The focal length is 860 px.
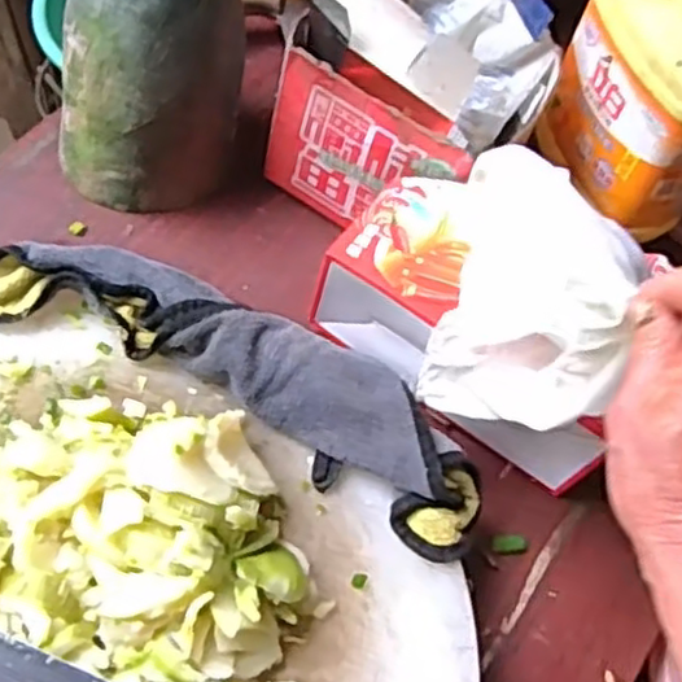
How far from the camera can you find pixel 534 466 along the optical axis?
61.4 cm

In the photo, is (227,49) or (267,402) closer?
(267,402)

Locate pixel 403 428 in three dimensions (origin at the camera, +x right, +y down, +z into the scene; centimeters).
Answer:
(3.6, 5.3, 53.5)

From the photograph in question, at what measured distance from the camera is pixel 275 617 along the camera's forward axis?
18.90 inches

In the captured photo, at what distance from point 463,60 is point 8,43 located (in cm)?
126.3

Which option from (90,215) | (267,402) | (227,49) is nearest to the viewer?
(267,402)

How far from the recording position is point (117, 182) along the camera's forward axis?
26.43 inches

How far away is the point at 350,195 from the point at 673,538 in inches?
14.70

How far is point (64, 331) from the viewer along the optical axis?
0.574m

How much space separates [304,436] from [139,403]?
10.9cm

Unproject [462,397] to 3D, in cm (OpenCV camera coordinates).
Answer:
(7.3, 3.5, 55.5)

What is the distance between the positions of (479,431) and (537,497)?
0.059m

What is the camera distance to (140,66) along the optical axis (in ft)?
1.944

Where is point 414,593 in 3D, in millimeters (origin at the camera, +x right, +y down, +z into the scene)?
(41, 148, 519)

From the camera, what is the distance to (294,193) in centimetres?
70.5

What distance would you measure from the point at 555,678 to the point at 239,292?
34.3cm

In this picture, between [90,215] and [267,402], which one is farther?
[90,215]

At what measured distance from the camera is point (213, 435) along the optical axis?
1.646 ft

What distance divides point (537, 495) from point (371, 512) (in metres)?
0.136

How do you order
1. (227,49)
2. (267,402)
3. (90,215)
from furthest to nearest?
(90,215)
(227,49)
(267,402)

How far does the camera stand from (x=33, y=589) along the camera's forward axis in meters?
0.439

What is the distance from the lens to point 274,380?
54.5cm

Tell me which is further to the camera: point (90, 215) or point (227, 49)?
point (90, 215)
